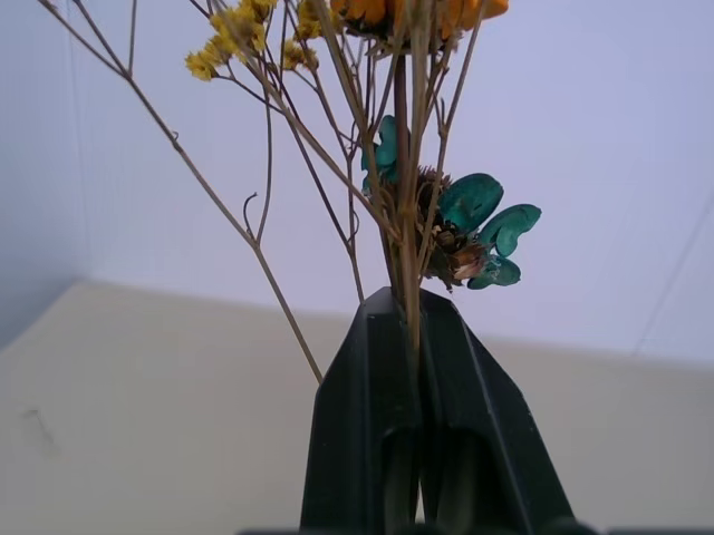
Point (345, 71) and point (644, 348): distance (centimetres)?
71.2 cm.
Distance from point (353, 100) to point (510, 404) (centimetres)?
6.8 cm.
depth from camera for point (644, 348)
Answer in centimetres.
64.2 cm.
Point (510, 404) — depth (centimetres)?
6.7 cm.
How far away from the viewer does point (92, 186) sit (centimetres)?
51.6 cm.
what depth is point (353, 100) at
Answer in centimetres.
9.4 cm.
